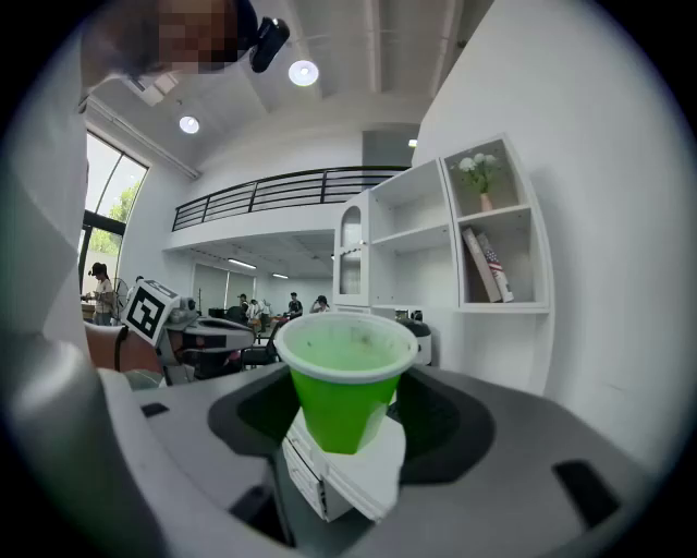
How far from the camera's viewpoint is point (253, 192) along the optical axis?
2987mm

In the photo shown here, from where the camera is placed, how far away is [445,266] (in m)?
0.757

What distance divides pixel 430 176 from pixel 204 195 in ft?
17.231

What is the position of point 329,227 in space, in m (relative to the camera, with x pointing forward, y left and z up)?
(2.446, 0.308, 0.793)

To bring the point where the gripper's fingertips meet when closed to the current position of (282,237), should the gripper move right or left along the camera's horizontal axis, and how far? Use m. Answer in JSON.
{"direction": "left", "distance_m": 1.254}

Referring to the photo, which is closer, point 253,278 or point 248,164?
point 248,164

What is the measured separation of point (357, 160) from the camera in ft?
9.000

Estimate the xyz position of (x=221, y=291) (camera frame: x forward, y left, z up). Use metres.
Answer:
(5.407, 4.931, -0.486)

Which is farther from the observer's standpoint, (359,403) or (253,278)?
(253,278)

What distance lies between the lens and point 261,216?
268.6cm

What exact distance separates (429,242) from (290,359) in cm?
83.5

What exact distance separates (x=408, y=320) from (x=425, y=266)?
3.184ft

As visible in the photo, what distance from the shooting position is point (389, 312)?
0.894 meters

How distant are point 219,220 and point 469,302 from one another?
422.7 centimetres

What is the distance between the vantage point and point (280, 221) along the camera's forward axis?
8.538 feet

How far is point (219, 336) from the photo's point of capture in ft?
0.658

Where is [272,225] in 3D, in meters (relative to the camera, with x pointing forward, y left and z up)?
(2.623, 1.328, 0.933)

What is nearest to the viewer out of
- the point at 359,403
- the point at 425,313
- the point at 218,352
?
the point at 359,403

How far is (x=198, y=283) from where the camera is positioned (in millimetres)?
4609

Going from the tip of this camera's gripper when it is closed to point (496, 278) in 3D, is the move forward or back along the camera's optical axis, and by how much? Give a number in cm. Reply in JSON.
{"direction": "forward", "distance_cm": 33.7}

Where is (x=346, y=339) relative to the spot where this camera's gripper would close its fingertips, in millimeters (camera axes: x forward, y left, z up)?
(2, -5, 12)

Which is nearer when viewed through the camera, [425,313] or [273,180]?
[425,313]

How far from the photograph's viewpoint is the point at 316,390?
0.070m

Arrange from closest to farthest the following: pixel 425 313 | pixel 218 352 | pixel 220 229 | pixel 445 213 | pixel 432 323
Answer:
1. pixel 218 352
2. pixel 445 213
3. pixel 432 323
4. pixel 425 313
5. pixel 220 229

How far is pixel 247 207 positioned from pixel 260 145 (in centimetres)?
173.6

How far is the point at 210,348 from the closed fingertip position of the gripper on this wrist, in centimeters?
22.6

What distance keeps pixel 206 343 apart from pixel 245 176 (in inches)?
172.89
